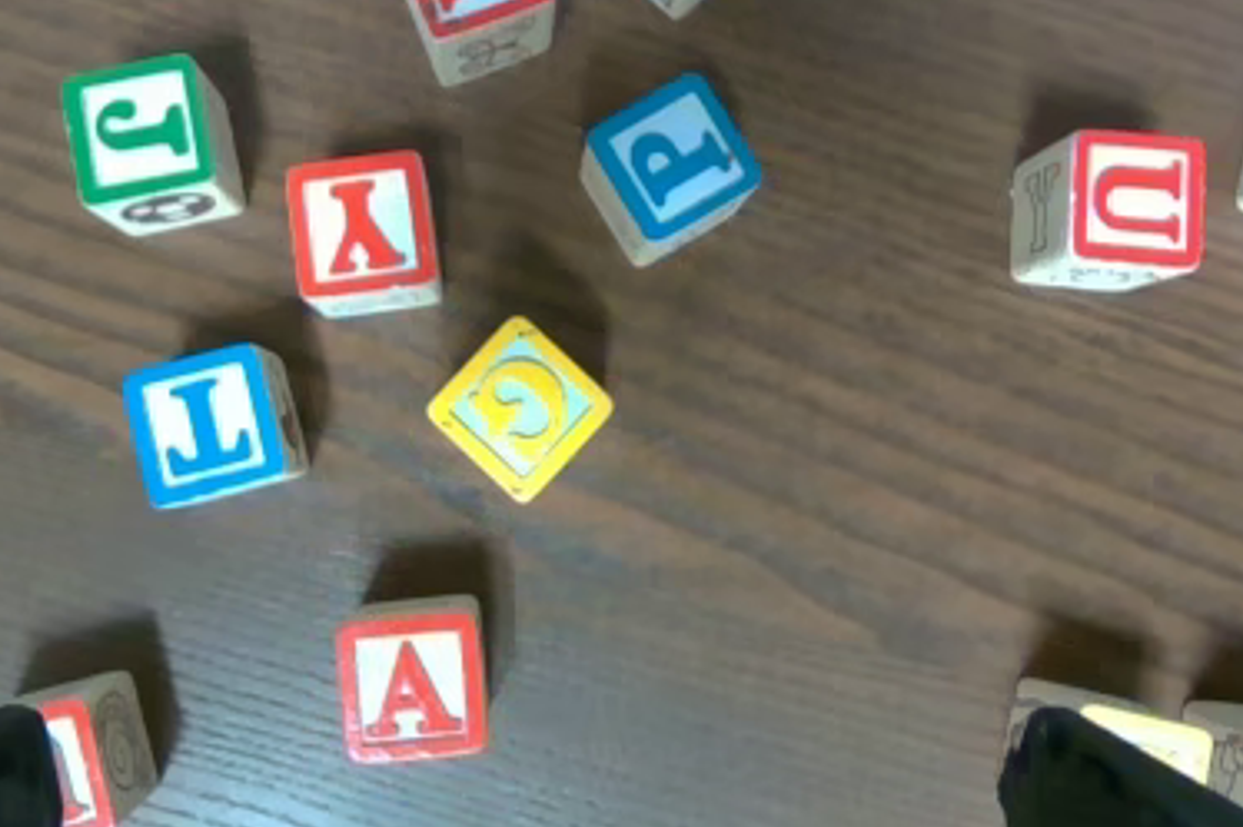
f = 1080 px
In the image, to move the block at x=520, y=406 to the cube at x=666, y=154, is the direction down or up?

Up

Is the block at x=520, y=406 too wide to fit in a gripper that opens to 5 cm? Yes or no?

No

